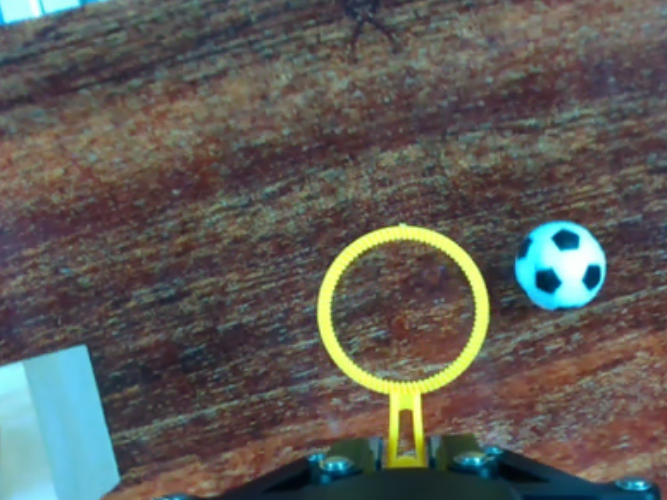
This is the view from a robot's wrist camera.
What's the distance to the black-and-white ball at (559, 266) from the camera position?
11.3 inches
Kindly provide the distance between the black-and-white ball at (559, 266) and the surface at (261, 471).
5.9 inches
Length of the straight line joining the surface at (509, 35) and the surface at (176, 156)?
5.8 inches
Camera distance of the surface at (509, 35)?
12.7 inches
